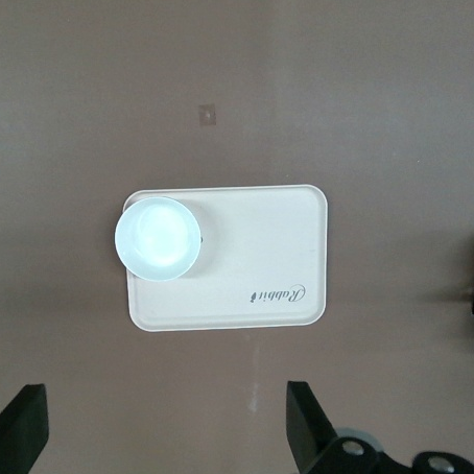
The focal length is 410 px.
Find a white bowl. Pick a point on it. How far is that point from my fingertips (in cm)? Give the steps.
Where the fingertips would meet: pixel (168, 390), depth ≈ 16.4 cm
White bowl: pixel (157, 235), depth ≈ 59.7 cm
Ahead = object depth − fingertip depth = 59.7 − 16.4 = 43.3 cm
Right of the fingertips ≈ -4.4 cm
Down from the fingertips ≈ -6.5 cm
Straight-line distance = √(ahead² + right² + down²) = √(43.3² + (-4.4)² + (-6.5)²) = 44.0 cm
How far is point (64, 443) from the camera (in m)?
0.667
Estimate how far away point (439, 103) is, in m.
0.592
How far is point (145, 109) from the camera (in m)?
0.586
